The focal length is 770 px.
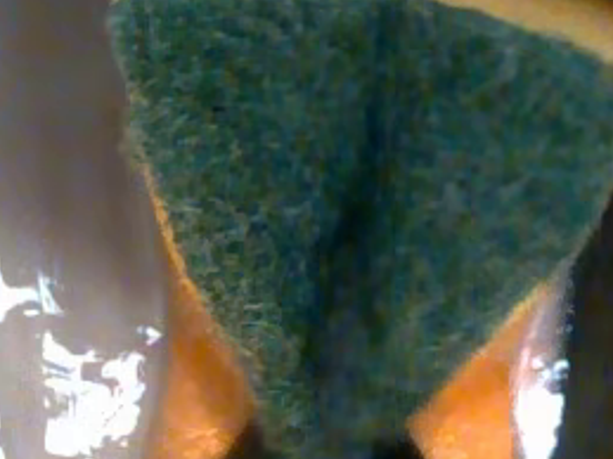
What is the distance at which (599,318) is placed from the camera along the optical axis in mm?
103

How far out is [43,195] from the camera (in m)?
0.103

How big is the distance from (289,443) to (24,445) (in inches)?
2.06

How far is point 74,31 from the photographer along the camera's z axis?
0.312 feet

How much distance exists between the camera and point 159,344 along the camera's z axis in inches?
4.38

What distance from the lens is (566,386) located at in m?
0.113

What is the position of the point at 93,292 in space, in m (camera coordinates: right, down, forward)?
(-0.030, 0.009, 0.108)

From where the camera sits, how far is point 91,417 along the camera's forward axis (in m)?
0.116

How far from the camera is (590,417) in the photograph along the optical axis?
10.7 cm

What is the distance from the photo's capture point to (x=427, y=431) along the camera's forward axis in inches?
3.49

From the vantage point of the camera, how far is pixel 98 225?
0.105m

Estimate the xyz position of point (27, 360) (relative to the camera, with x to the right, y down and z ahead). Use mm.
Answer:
(-40, 19, 113)

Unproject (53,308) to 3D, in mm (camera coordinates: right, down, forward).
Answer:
(-35, 11, 109)
